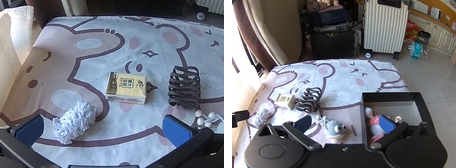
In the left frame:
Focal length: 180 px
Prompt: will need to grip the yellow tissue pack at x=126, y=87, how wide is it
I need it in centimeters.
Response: 7.4 centimeters

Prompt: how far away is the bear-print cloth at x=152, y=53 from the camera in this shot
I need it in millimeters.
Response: 426 millimeters

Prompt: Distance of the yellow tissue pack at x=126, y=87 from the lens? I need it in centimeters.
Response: 33.0 centimeters

